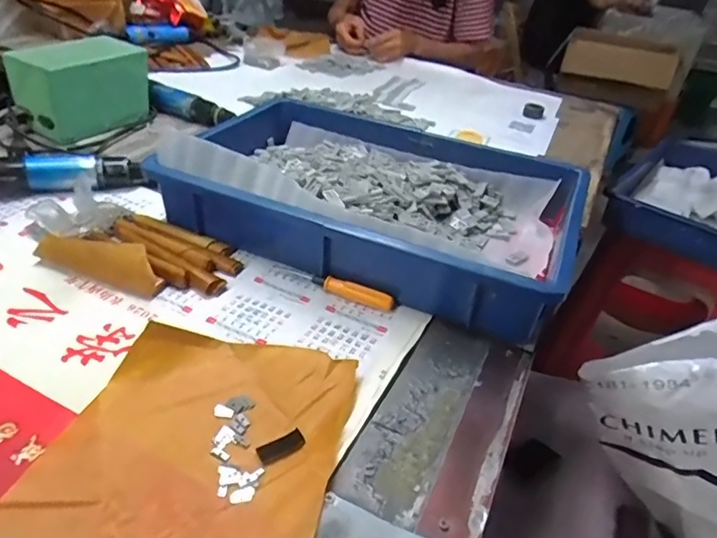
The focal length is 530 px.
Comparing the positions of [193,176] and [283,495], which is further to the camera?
[193,176]

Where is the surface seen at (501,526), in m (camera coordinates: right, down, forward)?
(0.238, 0.431, 0.893)

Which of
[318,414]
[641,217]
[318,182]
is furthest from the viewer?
[641,217]

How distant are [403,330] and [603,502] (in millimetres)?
740

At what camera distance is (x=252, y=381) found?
0.416m

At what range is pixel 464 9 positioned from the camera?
1453 mm

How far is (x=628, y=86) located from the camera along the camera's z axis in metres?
2.428

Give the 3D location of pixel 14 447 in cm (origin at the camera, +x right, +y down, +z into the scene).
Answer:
(-23.0, 12.0, 35.8)

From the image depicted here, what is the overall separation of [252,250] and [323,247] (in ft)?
0.313

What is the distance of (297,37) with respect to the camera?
1452 millimetres

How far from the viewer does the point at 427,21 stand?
148.9cm

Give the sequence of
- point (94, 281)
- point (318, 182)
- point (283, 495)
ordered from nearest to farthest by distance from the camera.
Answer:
1. point (283, 495)
2. point (94, 281)
3. point (318, 182)

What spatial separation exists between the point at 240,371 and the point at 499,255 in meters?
0.318

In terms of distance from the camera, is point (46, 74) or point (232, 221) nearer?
point (232, 221)

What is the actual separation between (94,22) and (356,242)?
1.014m

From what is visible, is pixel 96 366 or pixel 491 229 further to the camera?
pixel 491 229

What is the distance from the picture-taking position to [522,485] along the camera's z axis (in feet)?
3.172

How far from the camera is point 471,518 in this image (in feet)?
1.114

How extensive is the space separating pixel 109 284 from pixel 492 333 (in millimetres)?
359

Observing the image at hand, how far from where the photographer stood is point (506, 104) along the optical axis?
45.21 inches

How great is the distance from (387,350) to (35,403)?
0.888ft

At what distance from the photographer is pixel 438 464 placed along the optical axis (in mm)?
371

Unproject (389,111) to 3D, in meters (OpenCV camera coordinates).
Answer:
(0.057, -0.290, 0.986)
